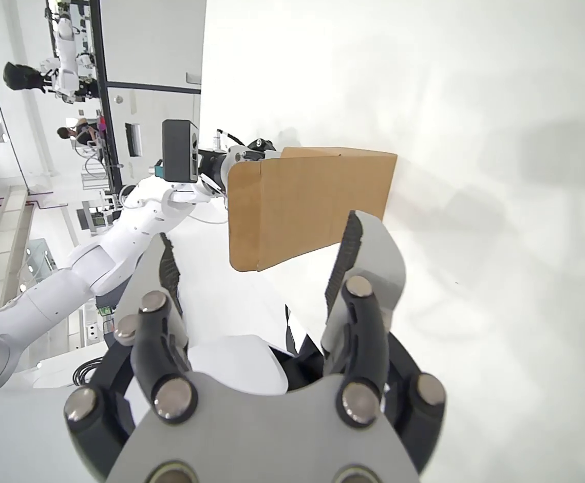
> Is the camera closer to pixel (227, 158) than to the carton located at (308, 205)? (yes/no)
No.
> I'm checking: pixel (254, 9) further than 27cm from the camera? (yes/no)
Yes.
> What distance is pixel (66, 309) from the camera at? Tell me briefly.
Roughly 45.0cm.
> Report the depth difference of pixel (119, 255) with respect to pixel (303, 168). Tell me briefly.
Roughly 28.8cm farther from the camera.
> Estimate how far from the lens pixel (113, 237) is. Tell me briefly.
Around 45.1cm.
